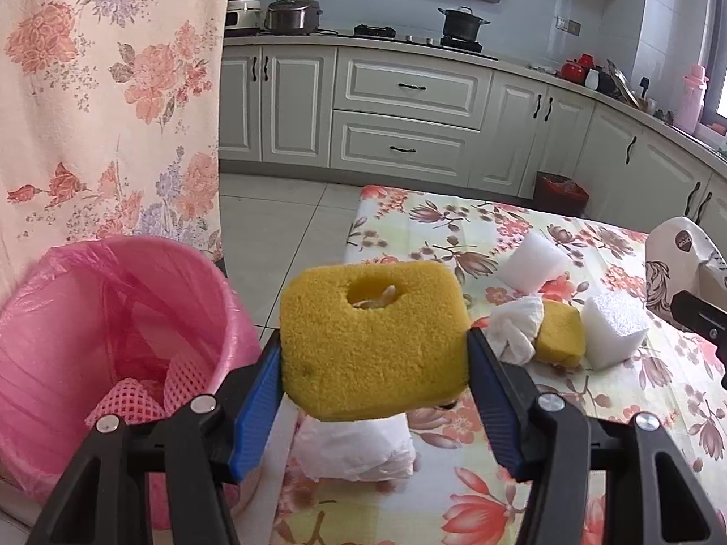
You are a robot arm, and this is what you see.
The pink-lined trash bin at pixel (129, 327): which way does the yellow sponge at pixel (352, 363) have to move to get there, right or left?
Answer: Left.
Which way, closer to the camera or farther from it, must the crinkled white plastic bag at pixel (371, 450) be carried to arrive at the pink-lined trash bin at pixel (129, 327)?
Answer: Farther.
To put the pink-lined trash bin at pixel (129, 327) where the crinkled white plastic bag at pixel (371, 450) is, should it go right or left in the photo?
Answer: Right.
Is the width of the yellow sponge at pixel (352, 363) greater than 0.027m?
Answer: Yes.
To reach the pink-lined trash bin at pixel (129, 327), which is stationary, would the yellow sponge at pixel (352, 363) move closer to the camera or farther from the camera?
Answer: Farther.
